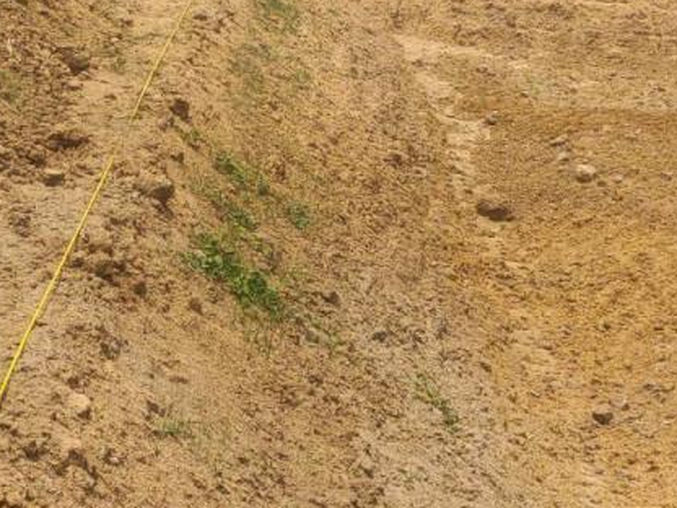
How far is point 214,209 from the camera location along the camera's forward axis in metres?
8.78

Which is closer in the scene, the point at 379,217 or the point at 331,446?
the point at 331,446

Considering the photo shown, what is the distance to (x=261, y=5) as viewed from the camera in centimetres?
1377

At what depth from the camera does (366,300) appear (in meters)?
9.11

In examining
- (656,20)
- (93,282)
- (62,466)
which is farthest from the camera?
(656,20)

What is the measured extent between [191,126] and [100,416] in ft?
13.3

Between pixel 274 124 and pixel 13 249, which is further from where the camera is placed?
pixel 274 124

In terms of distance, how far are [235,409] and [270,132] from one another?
13.8 ft

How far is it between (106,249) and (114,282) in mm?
253

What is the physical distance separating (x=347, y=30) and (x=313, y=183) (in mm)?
5326

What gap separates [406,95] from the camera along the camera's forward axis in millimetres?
14093

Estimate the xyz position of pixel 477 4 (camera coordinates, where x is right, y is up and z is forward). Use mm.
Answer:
(1773, 3240, 17045)

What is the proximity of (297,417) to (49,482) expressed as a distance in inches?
84.8

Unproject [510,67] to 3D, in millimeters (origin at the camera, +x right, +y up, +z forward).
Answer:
(1954, 2159, 15275)

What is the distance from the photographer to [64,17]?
11.2 m

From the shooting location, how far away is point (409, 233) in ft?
34.5

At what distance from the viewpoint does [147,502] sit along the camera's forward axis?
567cm

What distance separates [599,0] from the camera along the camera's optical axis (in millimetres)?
17207

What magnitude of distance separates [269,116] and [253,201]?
1.78 meters

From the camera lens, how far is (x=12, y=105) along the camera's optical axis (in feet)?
29.8

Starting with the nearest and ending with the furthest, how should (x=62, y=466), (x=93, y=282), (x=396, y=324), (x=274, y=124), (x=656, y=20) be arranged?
1. (x=62, y=466)
2. (x=93, y=282)
3. (x=396, y=324)
4. (x=274, y=124)
5. (x=656, y=20)

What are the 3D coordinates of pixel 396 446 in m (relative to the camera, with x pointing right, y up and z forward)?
(0.32, -1.10, 7.56)

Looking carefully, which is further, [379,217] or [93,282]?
[379,217]
